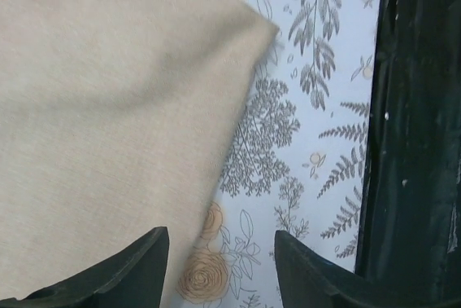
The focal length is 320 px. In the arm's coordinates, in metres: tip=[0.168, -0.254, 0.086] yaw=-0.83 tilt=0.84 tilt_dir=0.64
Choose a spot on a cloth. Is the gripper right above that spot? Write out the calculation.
Cloth: pixel (107, 103)
Where the gripper would land: (209, 218)
Offset right in the image ≈ -0.068 m
Offset up in the image ≈ 0.077 m
Image right, in the arm's axes = (cos(yaw), sin(yaw)) = (cos(-0.83), sin(-0.83)) = (0.675, -0.738)
Image up, in the arm's axes = (-sin(yaw), cos(yaw)) = (0.738, 0.675)
Move = offset right · image right + offset up · image up = -0.068 · (0.675, -0.738) + 0.077 · (0.738, 0.675) = (0.011, 0.102) m
Goal = tip + move = (0.168, -0.254) + (0.011, 0.102) = (0.179, -0.152) m
Length of the move = √(0.011² + 0.102²) = 0.103 m
Lined up (within 0.02 m)? 0.103 ≥ 0.02, so no
